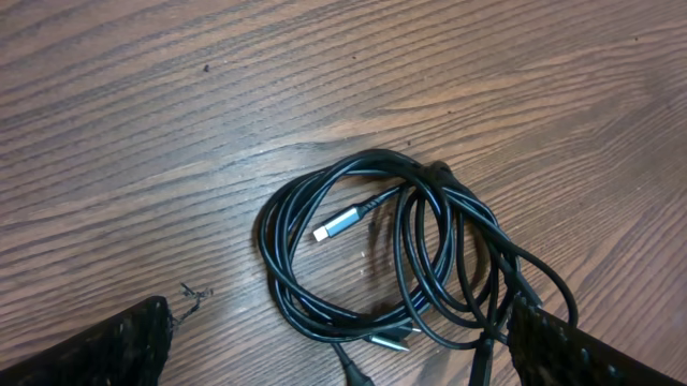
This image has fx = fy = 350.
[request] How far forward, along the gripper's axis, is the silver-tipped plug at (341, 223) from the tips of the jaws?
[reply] Approx. 3.9 inches.
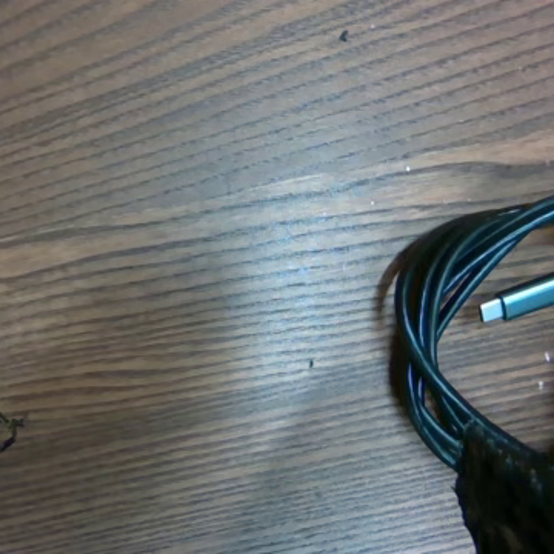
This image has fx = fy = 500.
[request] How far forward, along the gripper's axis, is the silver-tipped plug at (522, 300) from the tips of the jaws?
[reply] Approx. 3.1 inches.
